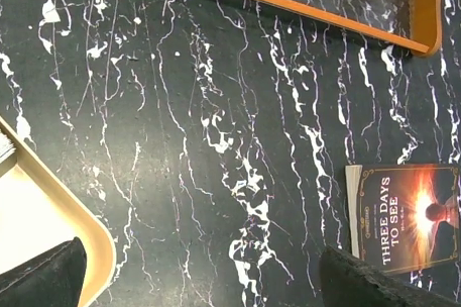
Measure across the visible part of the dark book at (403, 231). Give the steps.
True size ≈ 13.9 cm
Edge pixels: (402, 166), (404, 271)
Size in pixels = √((404 - 402)² + (271 - 166)²) = 105 px
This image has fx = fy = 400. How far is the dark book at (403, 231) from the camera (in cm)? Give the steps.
Distance from the camera = focal length · true size / size in pixels = 400 · 13.9 / 105 = 53.0 cm
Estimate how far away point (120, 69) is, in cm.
37.0
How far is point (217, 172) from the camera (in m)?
0.41
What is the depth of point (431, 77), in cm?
58.8
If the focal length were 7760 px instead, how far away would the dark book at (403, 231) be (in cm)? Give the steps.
Distance from the camera = focal length · true size / size in pixels = 7760 · 13.9 / 105 = 1027.3 cm
